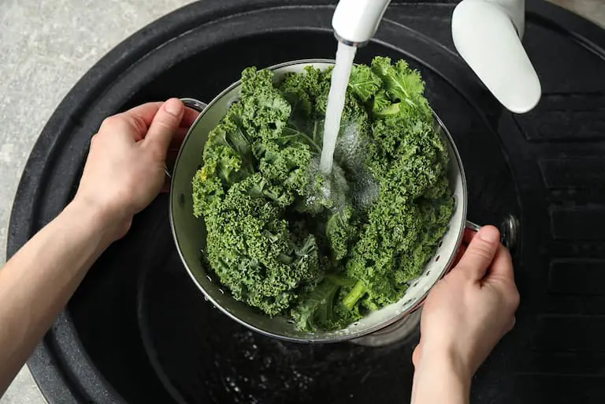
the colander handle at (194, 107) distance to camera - 75.1 cm.
